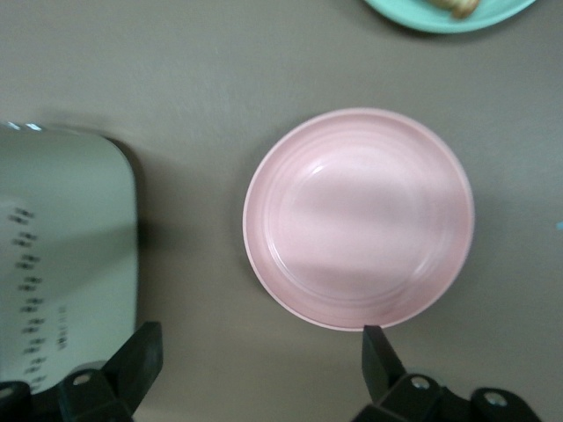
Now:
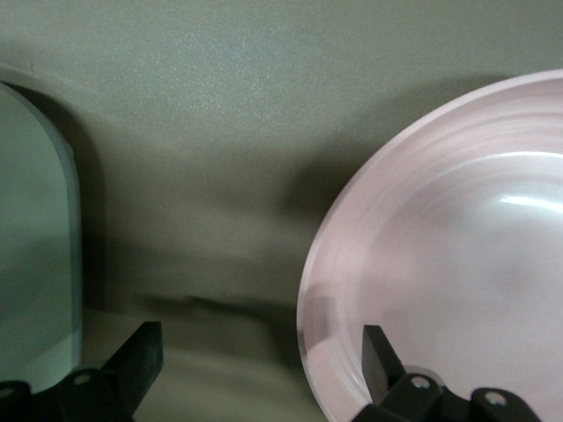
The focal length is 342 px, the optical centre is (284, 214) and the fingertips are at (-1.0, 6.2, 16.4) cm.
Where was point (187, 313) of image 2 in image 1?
[193, 254]
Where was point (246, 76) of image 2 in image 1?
[211, 122]
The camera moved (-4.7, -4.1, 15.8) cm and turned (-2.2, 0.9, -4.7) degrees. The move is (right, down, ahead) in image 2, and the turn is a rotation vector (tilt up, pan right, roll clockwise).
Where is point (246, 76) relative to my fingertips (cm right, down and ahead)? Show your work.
In image 1: (211, 122)
Lens distortion: small
Without the rotation = (211, 122) rotated by (2.2, -0.9, 4.7) degrees = (213, 101)
Disparity in x = 213 - 246 = -33 px
Pixels from centre = 213 - 284 = -71 px
Depth = (focal length · move right - pixels from centre · move ahead) / disparity = (342 · (-4.7) - (-71) · 15.8) / (-33) = (-1607.4 - (-1121.8)) / (-33) = -485.6 / (-33) = 14.7 cm
Right of the camera = (x - centre x) · depth / focal length = (246 - 284) · 14.7 / 342 = -1.6 cm
Down from the camera = (y - centre y) · depth / focal length = (76 - 214) · 14.7 / 342 = -5.9 cm
Offset = (right, down, depth) - fingertips = (-1.6, -5.9, 14.7) - (-1.0, 6.2, 16.4) = (-0.6, -12.1, -1.7) cm
Between the fingers? no
